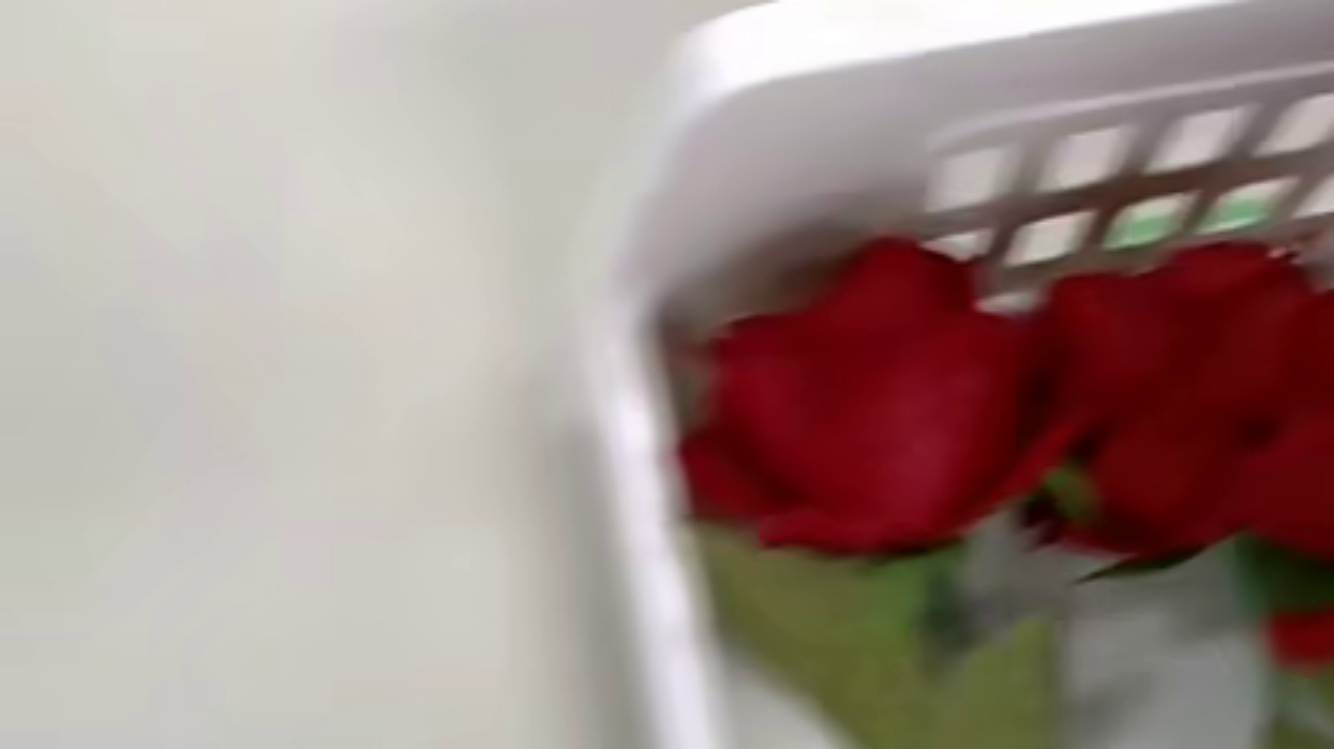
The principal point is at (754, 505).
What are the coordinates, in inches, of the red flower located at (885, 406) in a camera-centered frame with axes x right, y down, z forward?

(1.0, -0.8, 10.0)

